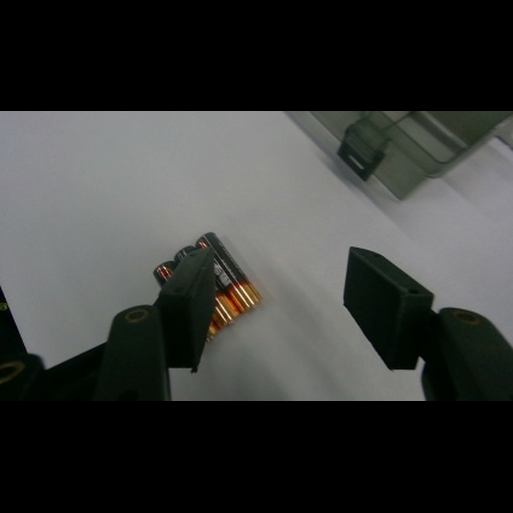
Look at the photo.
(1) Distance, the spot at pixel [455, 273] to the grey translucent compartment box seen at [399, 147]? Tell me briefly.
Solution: Around 8.0 cm, point to point.
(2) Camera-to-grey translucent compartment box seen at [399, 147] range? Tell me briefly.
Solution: Estimated at 13.6 cm.
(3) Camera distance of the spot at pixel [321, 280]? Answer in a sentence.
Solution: I'd say 15.5 cm.
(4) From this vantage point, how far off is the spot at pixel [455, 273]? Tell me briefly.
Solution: Somewhere near 15.2 cm.
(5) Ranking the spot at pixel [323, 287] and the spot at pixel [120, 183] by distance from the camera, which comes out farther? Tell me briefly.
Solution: The spot at pixel [120, 183], by depth.
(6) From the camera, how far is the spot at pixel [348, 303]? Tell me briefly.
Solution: About 10.0 cm from the camera.
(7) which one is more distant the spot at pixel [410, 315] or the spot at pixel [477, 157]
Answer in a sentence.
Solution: I think the spot at pixel [477, 157].
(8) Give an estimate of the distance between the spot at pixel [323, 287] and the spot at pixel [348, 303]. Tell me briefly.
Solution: Close to 5.3 cm.
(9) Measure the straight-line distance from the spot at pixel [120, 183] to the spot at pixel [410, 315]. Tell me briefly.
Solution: Close to 18.6 cm.
